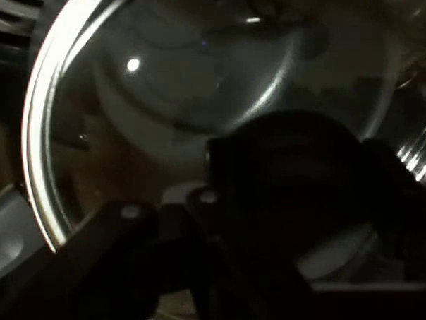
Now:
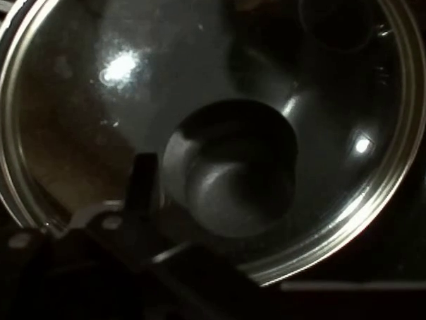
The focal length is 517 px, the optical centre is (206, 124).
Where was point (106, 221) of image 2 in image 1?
on the gripper
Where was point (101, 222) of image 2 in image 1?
on the gripper
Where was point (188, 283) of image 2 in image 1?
on the gripper
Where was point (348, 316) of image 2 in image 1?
on the gripper
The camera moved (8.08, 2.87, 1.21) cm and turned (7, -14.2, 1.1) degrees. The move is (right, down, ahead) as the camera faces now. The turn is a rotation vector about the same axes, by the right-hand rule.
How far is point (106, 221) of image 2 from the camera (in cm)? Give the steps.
In image 1: it moves with the camera, so can't triangulate
Depth by eye ≈ 11.5 cm
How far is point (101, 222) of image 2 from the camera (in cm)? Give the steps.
In image 1: it moves with the camera, so can't triangulate
Depth by eye ≈ 11.5 cm
